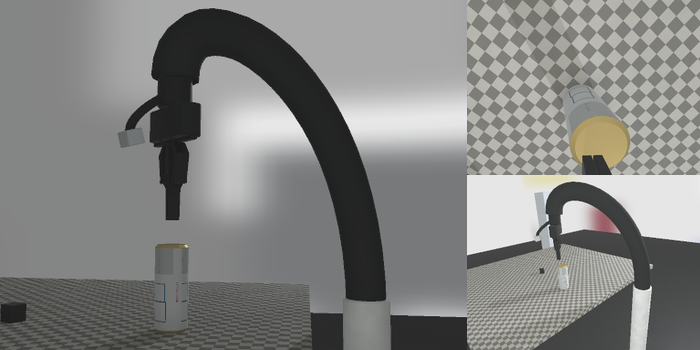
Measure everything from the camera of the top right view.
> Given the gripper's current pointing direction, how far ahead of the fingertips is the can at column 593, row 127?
3.9 cm
